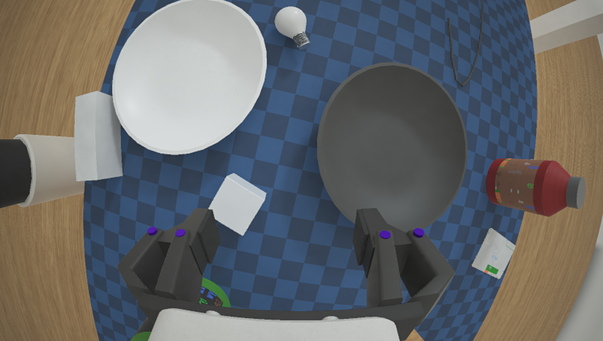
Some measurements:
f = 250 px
Relative to the camera, the block at (237, 203) sits at a depth of 17.2 cm.
From where the picture was taken, the bulb at (293, 25) is about 17.7 cm away.
The depth of the card at (493, 254) is 24.2 cm.
From where the picture was taken, the point at (390, 223) is about 19.8 cm away.
Looking through the camera, the bottle at (534, 186) is about 16.1 cm away.
